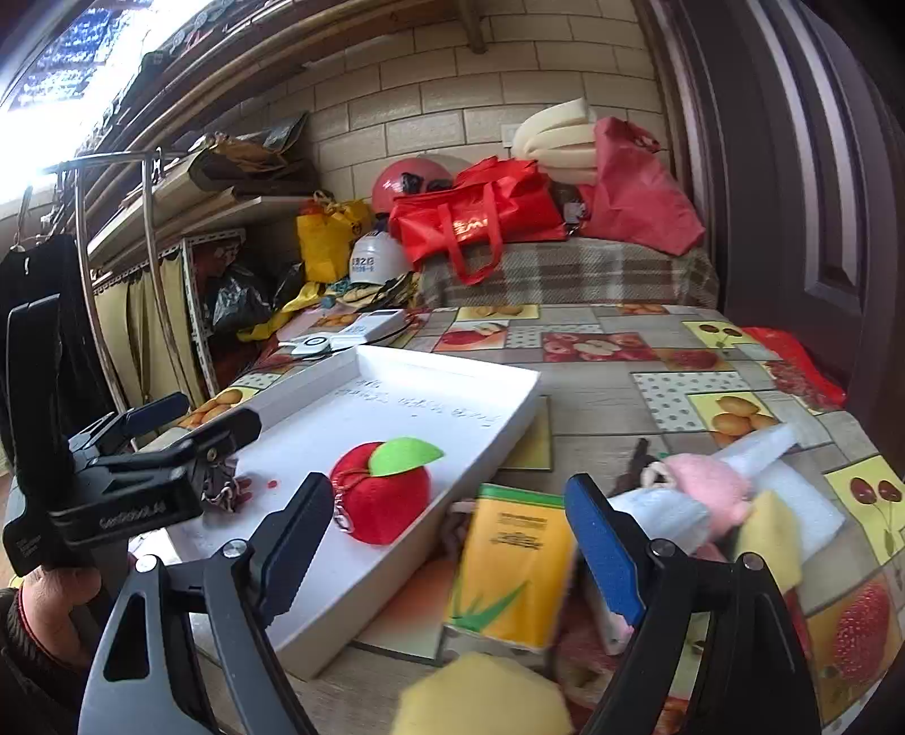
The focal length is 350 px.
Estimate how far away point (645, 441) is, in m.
0.198
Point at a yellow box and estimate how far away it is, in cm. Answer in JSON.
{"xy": [516, 565], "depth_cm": 13.5}
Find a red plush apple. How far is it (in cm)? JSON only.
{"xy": [382, 480], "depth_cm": 19.0}
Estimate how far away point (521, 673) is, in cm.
10.4
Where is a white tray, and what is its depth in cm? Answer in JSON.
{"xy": [473, 409], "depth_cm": 34.4}
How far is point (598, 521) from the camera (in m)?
0.087
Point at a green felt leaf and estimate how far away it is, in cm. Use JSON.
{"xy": [397, 455], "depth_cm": 19.6}
